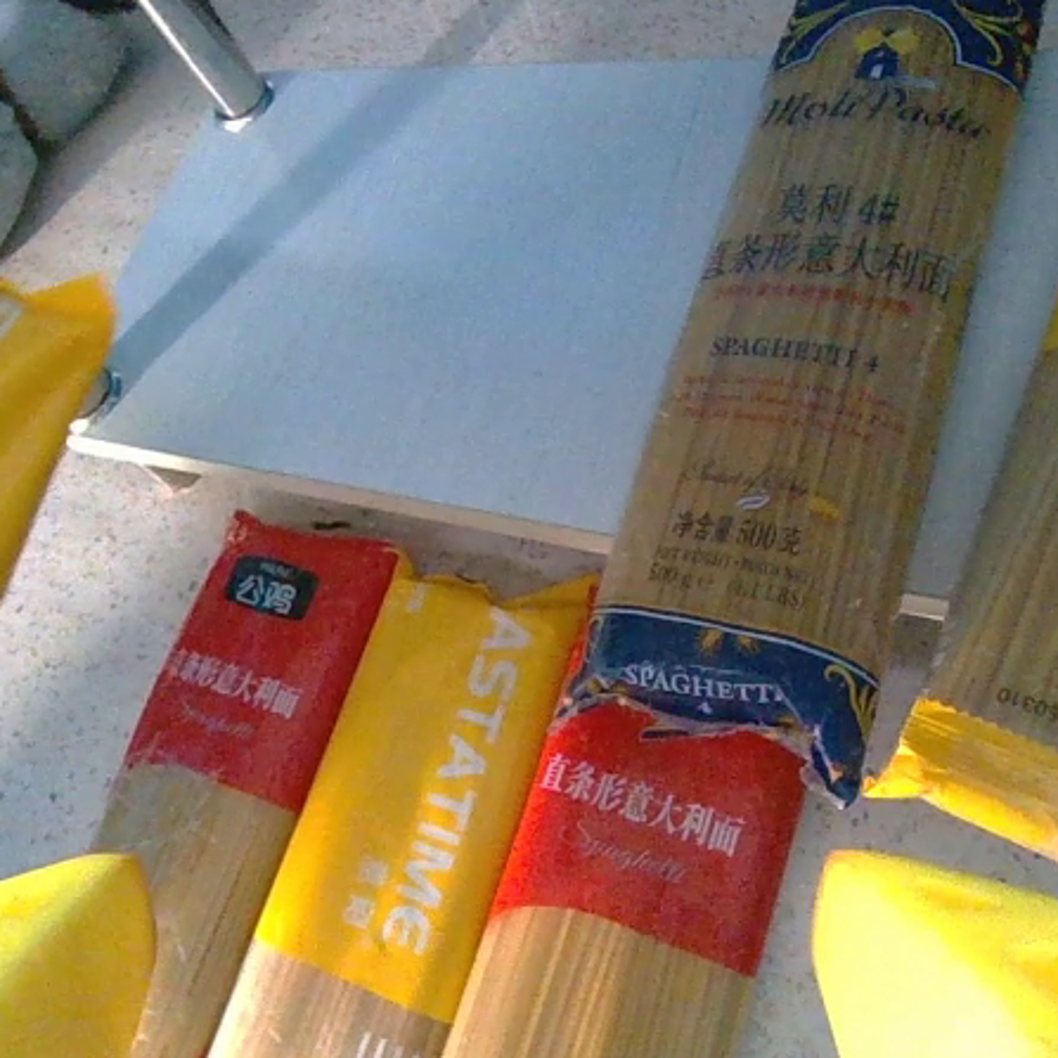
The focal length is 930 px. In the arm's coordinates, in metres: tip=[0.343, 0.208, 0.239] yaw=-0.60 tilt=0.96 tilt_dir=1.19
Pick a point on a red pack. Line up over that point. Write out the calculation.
Red pack: pixel (654, 902)
Spot straight below the gripper: (687, 974)
Offset right in the picture ≈ -0.007 m
Offset up in the picture ≈ 0.019 m
Picture right, in the arm's axes = (cos(yaw), sin(yaw)) = (cos(-0.60), sin(-0.60)) = (0.825, -0.565)
Picture up, in the arm's axes = (-sin(yaw), cos(yaw)) = (0.565, 0.825)
Move = offset right · picture right + offset up · picture up = -0.007 · (0.825, -0.565) + 0.019 · (0.565, 0.825) = (0.005, 0.020) m
New position = tip + move = (0.343, 0.208) + (0.005, 0.020) = (0.348, 0.228) m
Distance to move = √(0.005² + 0.020²) = 0.021 m
Lined up before moving (within 0.02 m)? 0.021 ≥ 0.02, so no
